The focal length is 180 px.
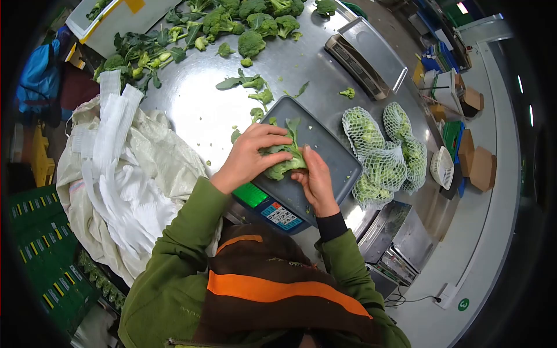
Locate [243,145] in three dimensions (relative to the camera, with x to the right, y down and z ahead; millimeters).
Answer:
(-58, -40, 300)

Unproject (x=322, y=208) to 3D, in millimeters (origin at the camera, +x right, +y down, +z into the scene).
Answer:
(95, 83, 360)

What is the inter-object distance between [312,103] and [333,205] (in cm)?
40.3

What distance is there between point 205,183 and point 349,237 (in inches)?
12.27

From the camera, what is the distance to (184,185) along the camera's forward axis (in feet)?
1.438

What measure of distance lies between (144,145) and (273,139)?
0.355 meters

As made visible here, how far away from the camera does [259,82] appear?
20.75 inches

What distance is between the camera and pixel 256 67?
0.562 metres

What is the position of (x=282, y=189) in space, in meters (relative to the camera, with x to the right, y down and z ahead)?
(0.014, 0.055, 0.475)

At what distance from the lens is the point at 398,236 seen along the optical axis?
21.16 inches

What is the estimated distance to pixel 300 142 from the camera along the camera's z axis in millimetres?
485

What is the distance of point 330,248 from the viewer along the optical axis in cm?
33.6

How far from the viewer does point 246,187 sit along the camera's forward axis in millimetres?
512

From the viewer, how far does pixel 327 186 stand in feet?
1.172

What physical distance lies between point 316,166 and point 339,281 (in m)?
0.265

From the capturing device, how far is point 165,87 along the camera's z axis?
0.488 m

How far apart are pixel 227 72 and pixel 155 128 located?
0.311 metres

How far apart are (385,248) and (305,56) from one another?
2.669ft
